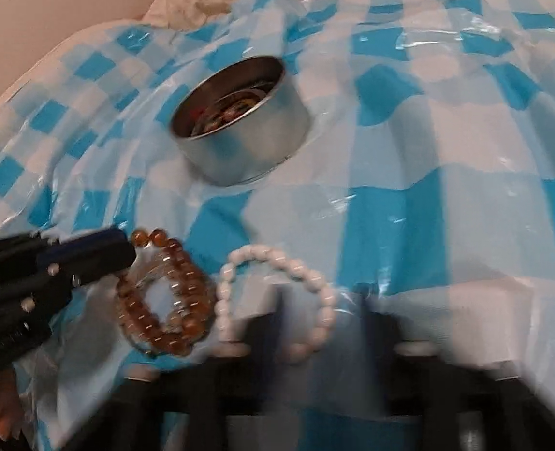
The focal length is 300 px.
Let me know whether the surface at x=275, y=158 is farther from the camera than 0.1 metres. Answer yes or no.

Yes

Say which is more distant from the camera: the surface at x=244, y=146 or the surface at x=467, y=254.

surface at x=244, y=146

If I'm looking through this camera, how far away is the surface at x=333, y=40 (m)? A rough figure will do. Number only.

0.27

